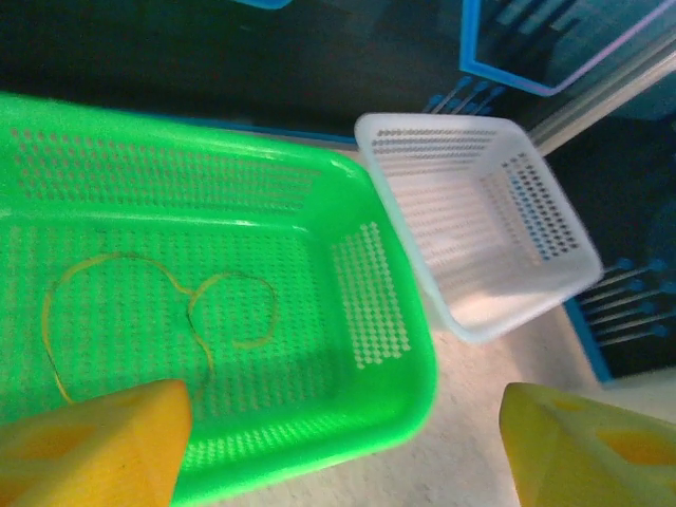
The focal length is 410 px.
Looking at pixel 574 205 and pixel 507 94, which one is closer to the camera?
pixel 507 94

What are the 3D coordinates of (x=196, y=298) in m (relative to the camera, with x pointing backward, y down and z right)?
(-0.369, 0.041, -0.127)

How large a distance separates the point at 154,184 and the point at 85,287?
10.2 centimetres

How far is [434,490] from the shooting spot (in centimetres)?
41.5

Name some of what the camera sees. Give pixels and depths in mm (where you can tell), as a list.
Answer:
- green basket [412,349]: 364 mm
- single yellowish cable [191,294]

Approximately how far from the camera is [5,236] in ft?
1.025

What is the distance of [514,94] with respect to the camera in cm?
61.7

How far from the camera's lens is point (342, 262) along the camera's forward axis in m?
0.438

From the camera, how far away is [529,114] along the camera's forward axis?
680 millimetres

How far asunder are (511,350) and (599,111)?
0.417 metres

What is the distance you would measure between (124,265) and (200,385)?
0.120 m

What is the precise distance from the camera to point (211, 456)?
0.273m

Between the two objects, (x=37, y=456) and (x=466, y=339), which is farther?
(x=466, y=339)

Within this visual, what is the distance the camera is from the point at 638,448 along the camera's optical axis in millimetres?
70

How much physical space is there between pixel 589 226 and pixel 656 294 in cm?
14.3

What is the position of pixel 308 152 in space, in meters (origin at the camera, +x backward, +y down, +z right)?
(-0.388, -0.095, -0.027)

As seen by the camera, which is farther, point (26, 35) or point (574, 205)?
point (574, 205)

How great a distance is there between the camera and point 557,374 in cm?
59.2
